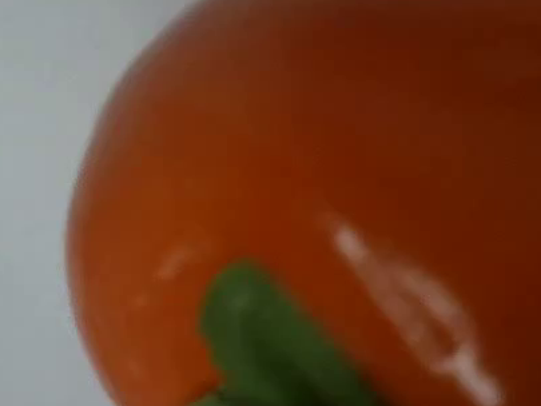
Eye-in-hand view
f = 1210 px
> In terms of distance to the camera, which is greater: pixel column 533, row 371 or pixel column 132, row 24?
Pixel column 132, row 24
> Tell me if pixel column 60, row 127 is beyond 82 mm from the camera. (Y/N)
Y
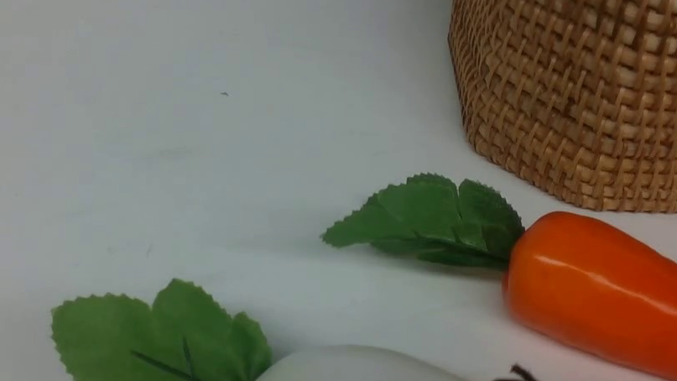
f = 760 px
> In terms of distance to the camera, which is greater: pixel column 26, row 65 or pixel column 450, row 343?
Pixel column 26, row 65
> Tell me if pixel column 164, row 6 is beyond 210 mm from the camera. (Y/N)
Y
